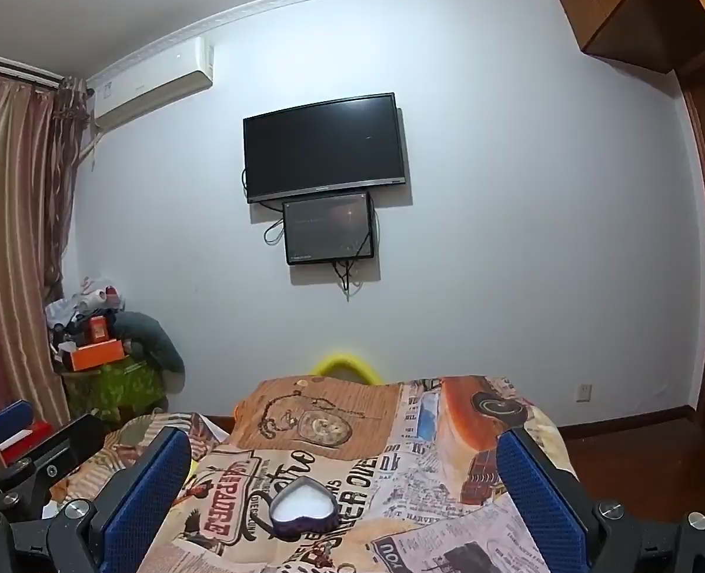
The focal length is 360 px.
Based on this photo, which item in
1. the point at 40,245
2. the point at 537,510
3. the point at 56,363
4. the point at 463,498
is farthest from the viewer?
the point at 40,245

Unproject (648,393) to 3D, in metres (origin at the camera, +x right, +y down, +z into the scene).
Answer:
(1.669, 0.530, 1.466)

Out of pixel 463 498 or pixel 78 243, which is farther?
pixel 78 243

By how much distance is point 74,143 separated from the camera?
1788mm

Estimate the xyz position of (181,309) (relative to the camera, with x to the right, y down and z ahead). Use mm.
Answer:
(-927, 105, 1822)

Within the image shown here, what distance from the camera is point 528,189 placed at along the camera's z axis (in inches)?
59.65

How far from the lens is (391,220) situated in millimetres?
1626

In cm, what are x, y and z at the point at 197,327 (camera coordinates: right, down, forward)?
(-82.9, 20.8, 181.3)

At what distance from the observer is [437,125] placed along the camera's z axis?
61.40 inches

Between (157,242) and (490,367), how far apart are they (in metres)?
1.866

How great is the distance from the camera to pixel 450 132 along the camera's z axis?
155.2 centimetres

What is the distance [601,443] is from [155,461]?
2079 mm

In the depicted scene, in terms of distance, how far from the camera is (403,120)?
1582 mm

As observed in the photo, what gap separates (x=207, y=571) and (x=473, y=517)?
0.384 metres

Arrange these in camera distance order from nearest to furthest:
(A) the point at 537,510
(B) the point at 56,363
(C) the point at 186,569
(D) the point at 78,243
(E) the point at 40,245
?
(A) the point at 537,510
(C) the point at 186,569
(B) the point at 56,363
(E) the point at 40,245
(D) the point at 78,243

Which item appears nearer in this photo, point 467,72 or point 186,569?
point 186,569

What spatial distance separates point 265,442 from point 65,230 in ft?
7.044

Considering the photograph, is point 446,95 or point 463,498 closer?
point 463,498

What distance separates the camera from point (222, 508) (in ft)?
1.548

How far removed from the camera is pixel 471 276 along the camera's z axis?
5.209 ft

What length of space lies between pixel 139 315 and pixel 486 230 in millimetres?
1746

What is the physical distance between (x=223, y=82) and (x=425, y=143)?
1.144m

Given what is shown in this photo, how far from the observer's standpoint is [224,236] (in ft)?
5.766
